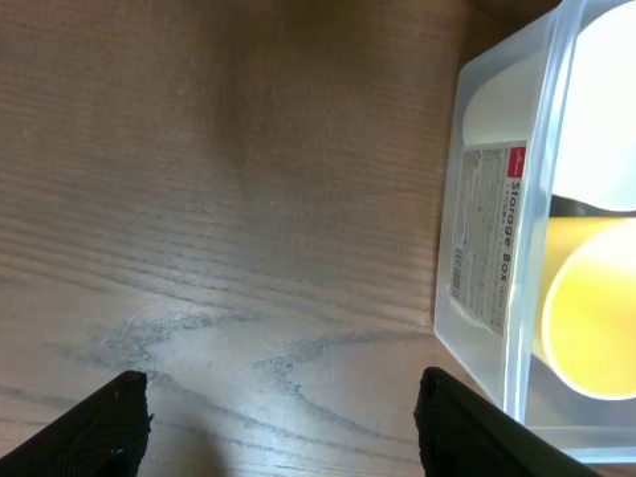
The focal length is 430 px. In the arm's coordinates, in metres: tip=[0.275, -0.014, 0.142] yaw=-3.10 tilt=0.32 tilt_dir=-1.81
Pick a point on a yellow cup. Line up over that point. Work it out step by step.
Yellow cup: at (612, 343)
Going straight down, the gripper lands at: (247, 257)
Offset right in the image ≈ 0.166 m
Offset up in the image ≈ -0.029 m
Image right, in the arm's axes = (cos(yaw), sin(yaw)) = (cos(-3.10), sin(-3.10)) = (-0.999, -0.042)
Image up, in the arm's axes = (-sin(yaw), cos(yaw)) = (0.042, -0.999)
Move = offset right × image right + offset up × image up = 0.166 × (-0.999, -0.042) + (-0.029) × (0.042, -0.999) = (-0.167, 0.022) m
Target = tip + move = (0.275, -0.014) + (-0.167, 0.022) = (0.108, 0.008) m
Length of the move = √((-0.167)² + 0.022²) = 0.168 m
Lined up to begin with (within 0.02 m)? 0.168 ≥ 0.02, so no
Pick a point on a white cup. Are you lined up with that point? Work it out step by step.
White cup: at (624, 163)
Going straight down, the gripper lands at: (247, 257)
Offset right in the image ≈ 0.150 m
Offset up in the image ≈ 0.053 m
Image right, in the arm's axes = (cos(yaw), sin(yaw)) = (cos(-3.10), sin(-3.10)) = (-0.999, -0.042)
Image up, in the arm's axes = (-sin(yaw), cos(yaw)) = (0.042, -0.999)
Move = offset right × image right + offset up × image up = 0.150 × (-0.999, -0.042) + 0.053 × (0.042, -0.999) = (-0.148, -0.059) m
Target = tip + move = (0.275, -0.014) + (-0.148, -0.059) = (0.127, -0.073) m
Length of the move = √((-0.148)² + (-0.059)²) = 0.159 m
Lined up (within 0.02 m)? 0.159 ≥ 0.02, so no
